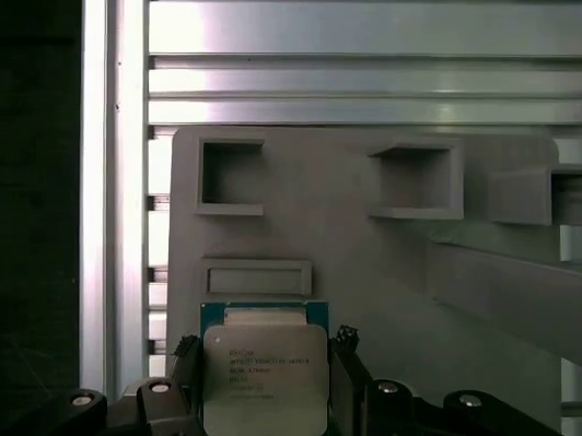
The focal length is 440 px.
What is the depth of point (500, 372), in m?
0.24
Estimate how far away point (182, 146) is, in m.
0.24
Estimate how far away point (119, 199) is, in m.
0.24
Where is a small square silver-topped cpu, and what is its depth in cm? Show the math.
Location: (266, 370)
Edge pixels: (205, 380), (327, 380)
Size in pixels = 327 - 205 = 122 px
Physical size ≈ 4.1 cm
Depth = focal length * physical size / size in pixels = 440 * 4.1 / 122 = 14.8 cm
